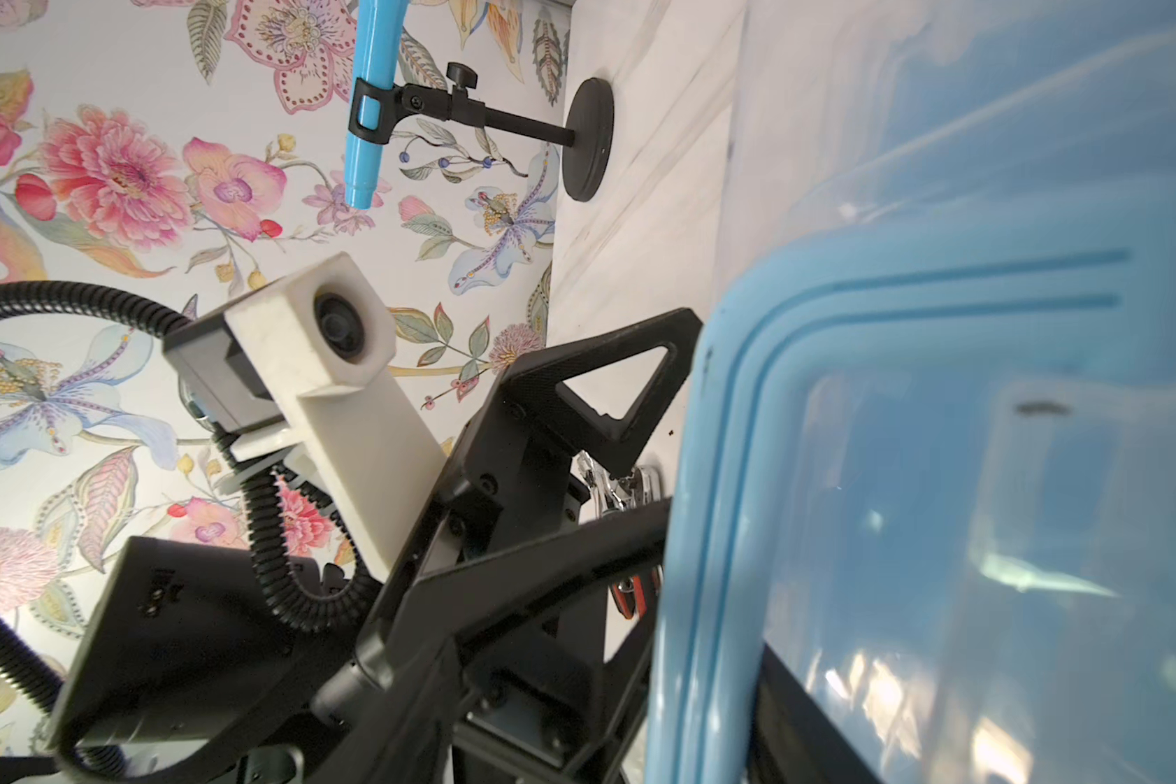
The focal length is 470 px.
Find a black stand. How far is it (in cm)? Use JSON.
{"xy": [588, 135], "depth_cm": 48.3}
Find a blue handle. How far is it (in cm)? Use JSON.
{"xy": [382, 27], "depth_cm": 39.0}
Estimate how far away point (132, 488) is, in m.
0.572
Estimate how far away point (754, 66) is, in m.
0.281
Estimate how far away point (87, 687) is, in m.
0.127
